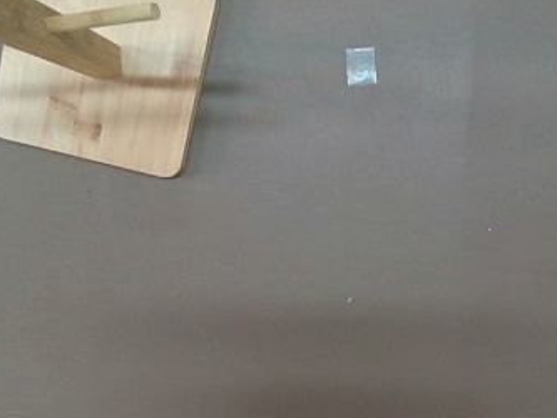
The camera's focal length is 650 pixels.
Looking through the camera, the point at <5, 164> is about 0.580 m away.
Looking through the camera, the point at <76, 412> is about 0.583 m away.
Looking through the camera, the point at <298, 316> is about 0.555 m away.
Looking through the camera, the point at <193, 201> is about 0.562 m away.
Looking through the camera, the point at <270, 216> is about 0.555 m away.
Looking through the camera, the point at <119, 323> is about 0.574 m away.
